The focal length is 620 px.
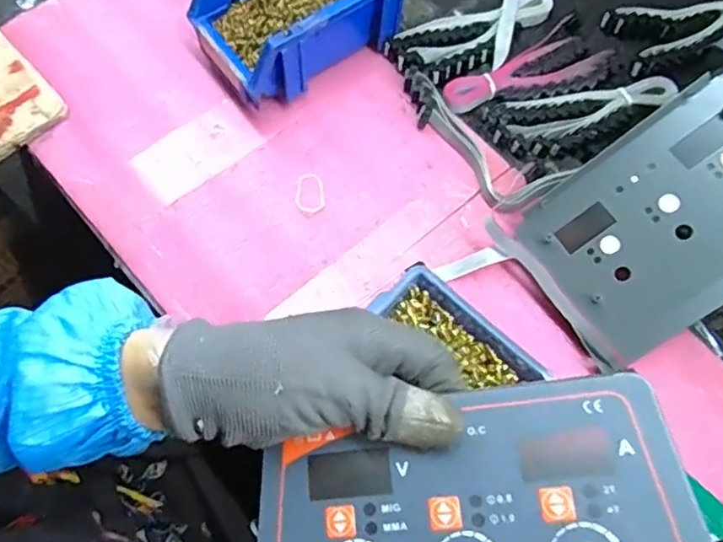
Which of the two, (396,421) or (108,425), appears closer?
(396,421)

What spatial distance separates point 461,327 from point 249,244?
0.567ft

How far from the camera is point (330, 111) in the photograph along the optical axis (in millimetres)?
520

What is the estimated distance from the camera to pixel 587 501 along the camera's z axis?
25.9 centimetres

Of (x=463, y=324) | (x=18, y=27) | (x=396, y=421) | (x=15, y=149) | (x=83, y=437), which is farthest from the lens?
(x=18, y=27)

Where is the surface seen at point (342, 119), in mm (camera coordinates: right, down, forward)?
(-17, -126, 518)

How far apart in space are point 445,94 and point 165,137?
234 mm

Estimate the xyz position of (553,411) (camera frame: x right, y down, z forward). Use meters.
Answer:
(0.084, 0.062, 0.275)

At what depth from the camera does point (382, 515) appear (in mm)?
272

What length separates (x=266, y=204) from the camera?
48.3 cm

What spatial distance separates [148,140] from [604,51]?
393 millimetres

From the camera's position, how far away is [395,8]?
20.16 inches

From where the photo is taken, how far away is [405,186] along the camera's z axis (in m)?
0.50

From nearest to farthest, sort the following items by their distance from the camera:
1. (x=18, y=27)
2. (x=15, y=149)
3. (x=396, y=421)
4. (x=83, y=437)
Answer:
(x=396, y=421) < (x=83, y=437) < (x=15, y=149) < (x=18, y=27)

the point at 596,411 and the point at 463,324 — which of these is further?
the point at 463,324

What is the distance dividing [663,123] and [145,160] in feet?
1.26

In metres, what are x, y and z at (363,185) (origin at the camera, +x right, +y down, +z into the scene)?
(0.001, -0.068, 0.495)

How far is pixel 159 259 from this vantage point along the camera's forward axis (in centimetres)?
46.1

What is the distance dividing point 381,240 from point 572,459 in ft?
0.81

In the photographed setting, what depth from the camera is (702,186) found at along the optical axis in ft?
1.44

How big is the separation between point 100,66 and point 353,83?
0.22 metres

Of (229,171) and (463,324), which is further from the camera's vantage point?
(229,171)

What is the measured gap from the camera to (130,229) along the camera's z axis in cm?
46.7
